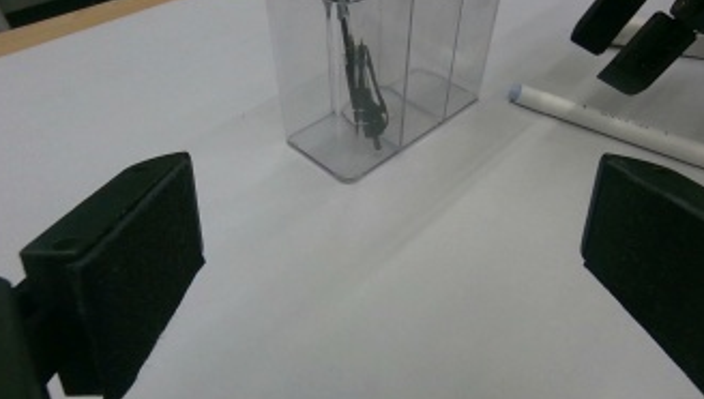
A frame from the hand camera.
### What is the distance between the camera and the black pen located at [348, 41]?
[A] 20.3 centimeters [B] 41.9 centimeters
[A] 20.3 centimeters

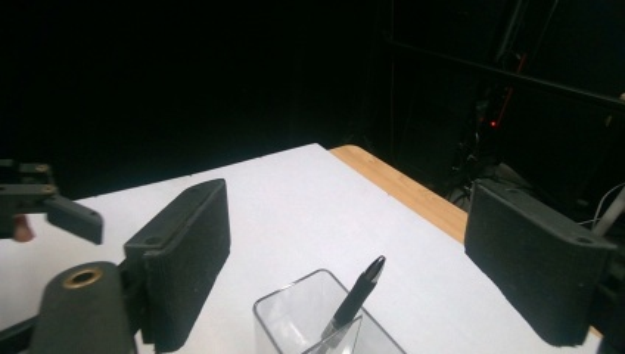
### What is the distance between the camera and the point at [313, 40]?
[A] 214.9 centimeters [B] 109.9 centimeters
[B] 109.9 centimeters

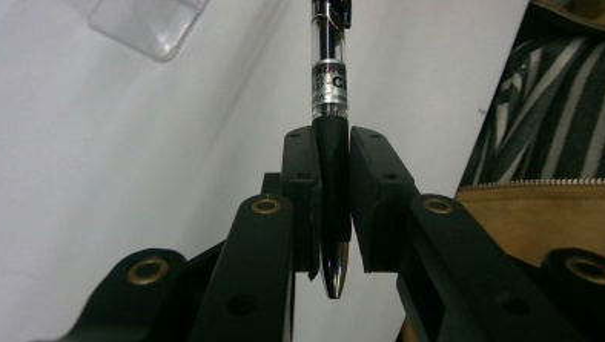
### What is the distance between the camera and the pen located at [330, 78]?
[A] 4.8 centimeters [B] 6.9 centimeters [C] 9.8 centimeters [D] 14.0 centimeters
[C] 9.8 centimeters

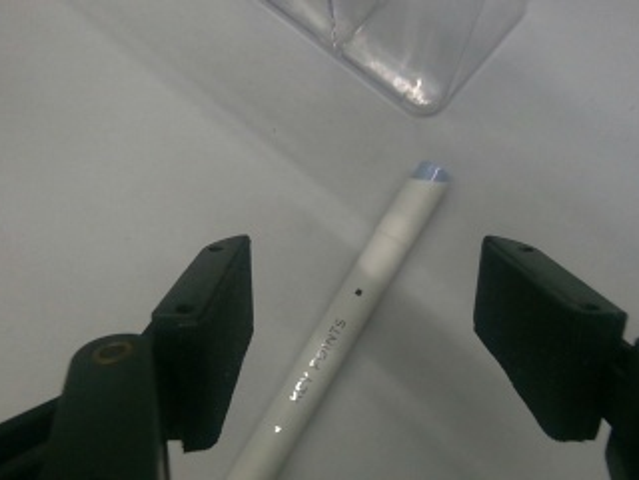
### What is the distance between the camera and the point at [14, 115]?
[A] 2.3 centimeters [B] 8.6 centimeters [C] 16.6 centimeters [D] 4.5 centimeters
[C] 16.6 centimeters

